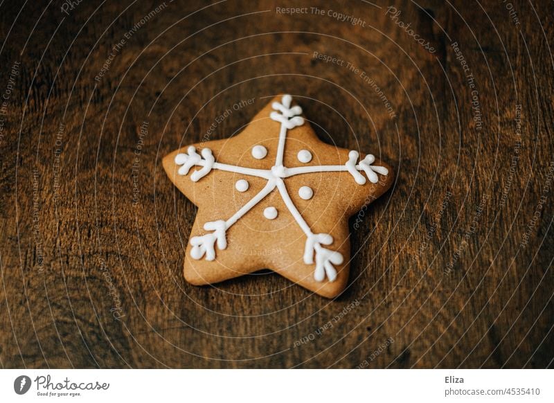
Quick one: depth of the white icing decoration located at column 277, row 182 (centimetres)? 27.7
For the white icing decoration located at column 277, row 182, is its width over 10 cm? No
Depth reading at the star-shaped gingerbread cookie located at column 275, row 201 (centimetres)? 27.6
how wide would u say the star-shaped gingerbread cookie located at column 275, row 201 is
Report lengths in centimetres. 7.1
